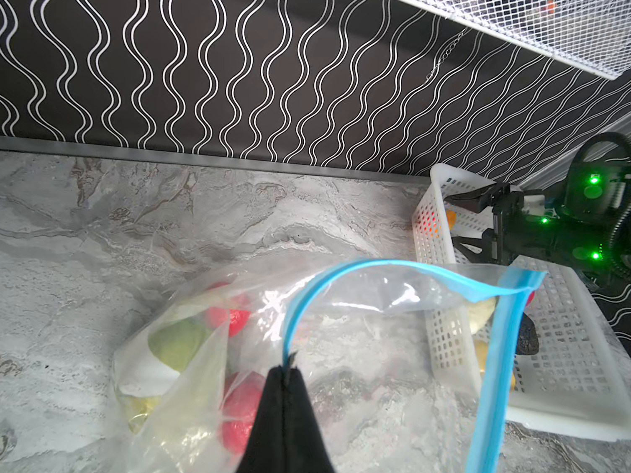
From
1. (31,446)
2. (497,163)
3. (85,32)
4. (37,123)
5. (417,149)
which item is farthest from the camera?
(497,163)

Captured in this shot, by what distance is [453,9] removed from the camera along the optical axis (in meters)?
0.22

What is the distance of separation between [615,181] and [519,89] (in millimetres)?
269

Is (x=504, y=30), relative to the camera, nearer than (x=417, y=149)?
Yes

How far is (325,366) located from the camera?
1.239ft

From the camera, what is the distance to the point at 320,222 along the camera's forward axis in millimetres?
476

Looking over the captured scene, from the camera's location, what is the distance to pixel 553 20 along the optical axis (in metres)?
0.26

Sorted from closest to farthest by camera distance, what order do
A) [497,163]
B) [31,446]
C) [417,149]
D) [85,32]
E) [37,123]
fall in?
[31,446], [85,32], [37,123], [417,149], [497,163]

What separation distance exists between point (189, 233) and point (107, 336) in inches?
5.70

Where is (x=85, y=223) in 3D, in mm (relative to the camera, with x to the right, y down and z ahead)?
(-289, -14, 322)

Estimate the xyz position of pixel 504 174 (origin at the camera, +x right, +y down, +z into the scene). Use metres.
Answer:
(0.485, -0.153, 0.781)

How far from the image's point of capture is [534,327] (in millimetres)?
494

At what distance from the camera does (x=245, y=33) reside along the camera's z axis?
0.33m

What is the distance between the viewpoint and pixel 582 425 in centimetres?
36.9

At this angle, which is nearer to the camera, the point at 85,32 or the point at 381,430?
the point at 85,32

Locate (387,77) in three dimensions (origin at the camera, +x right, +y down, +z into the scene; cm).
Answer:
(10.8, -23.0, 43.8)

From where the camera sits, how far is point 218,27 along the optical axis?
313mm

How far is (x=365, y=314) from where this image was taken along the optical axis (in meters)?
0.43

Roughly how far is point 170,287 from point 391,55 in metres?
0.42

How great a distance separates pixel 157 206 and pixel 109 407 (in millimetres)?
226

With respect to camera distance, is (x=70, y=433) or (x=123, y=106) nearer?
(x=70, y=433)

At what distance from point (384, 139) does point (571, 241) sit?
12.20 inches

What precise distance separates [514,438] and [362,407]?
0.25 m
